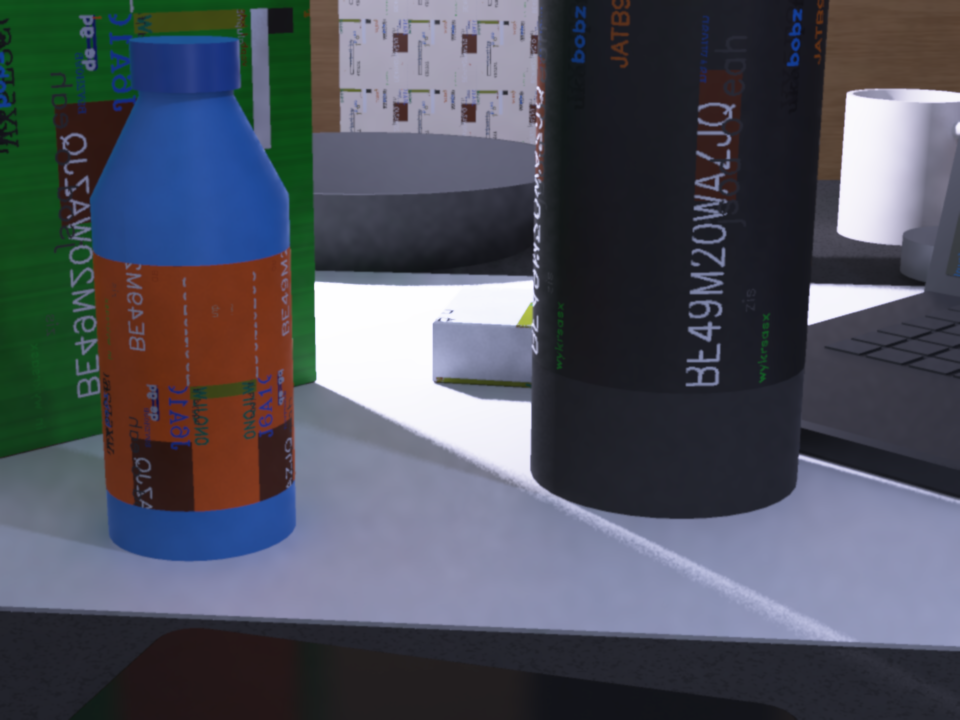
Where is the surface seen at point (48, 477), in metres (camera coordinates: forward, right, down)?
(0.519, -0.140, 0.038)

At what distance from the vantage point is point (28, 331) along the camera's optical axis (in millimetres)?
534

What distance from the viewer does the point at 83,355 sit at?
0.550 m

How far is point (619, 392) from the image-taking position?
0.482 metres

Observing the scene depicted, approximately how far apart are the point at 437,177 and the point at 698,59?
0.561 metres

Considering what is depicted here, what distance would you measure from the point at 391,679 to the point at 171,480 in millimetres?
109

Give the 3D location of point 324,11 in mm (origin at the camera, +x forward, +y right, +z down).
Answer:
(2731, -266, -595)

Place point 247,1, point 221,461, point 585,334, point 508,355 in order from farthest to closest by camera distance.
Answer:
point 508,355 > point 247,1 > point 585,334 > point 221,461

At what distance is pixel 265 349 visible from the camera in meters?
0.448

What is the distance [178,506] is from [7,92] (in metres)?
0.156

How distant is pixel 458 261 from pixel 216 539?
15.94 inches

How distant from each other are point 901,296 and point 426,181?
13.31 inches

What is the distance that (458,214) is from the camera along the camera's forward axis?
2.673 feet

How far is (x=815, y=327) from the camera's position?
67.2 centimetres

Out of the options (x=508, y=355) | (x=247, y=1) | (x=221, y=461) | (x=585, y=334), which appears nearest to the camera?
(x=221, y=461)

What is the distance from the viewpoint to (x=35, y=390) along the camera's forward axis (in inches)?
21.25

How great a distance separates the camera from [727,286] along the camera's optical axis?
18.54 inches

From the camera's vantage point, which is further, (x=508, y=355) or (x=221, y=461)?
(x=508, y=355)

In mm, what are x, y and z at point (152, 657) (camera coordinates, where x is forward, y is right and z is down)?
(379, -78, 70)

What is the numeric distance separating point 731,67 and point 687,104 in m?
0.016

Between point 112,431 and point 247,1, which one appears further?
point 247,1

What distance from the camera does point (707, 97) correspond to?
45.5 centimetres
